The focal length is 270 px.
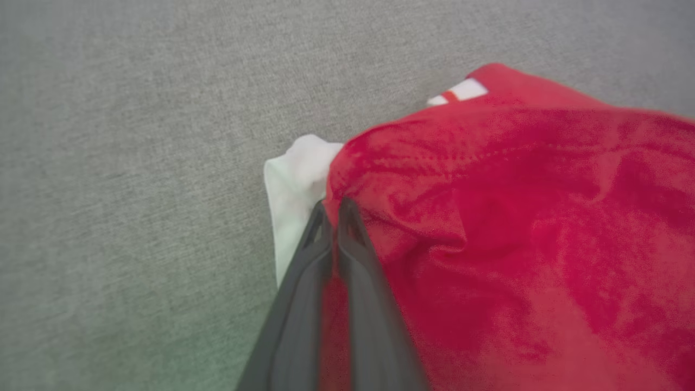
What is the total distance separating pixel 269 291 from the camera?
0.342 feet

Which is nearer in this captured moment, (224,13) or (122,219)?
(122,219)

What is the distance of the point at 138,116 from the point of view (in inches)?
4.60

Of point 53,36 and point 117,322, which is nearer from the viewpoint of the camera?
point 117,322

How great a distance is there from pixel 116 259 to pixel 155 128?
5.7cm

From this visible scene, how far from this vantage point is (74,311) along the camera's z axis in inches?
3.69

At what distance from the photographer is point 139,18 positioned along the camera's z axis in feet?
0.442

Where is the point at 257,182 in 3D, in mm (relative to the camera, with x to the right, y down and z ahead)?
(-37, -2, 115)

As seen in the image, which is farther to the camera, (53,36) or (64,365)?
(53,36)

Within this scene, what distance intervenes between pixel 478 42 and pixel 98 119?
202 mm

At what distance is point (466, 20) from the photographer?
6.27 inches

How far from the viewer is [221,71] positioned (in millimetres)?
129

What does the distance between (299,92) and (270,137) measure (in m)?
0.028

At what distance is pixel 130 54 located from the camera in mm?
127

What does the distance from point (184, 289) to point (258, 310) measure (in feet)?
0.097

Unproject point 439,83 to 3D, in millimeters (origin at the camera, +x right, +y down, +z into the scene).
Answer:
(51, -56, 142)

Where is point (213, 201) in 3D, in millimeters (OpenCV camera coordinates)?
(-54, 6, 110)

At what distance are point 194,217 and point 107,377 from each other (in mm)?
64

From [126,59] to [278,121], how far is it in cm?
8.2

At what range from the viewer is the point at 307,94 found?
0.130m

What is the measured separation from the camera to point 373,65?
14.0cm
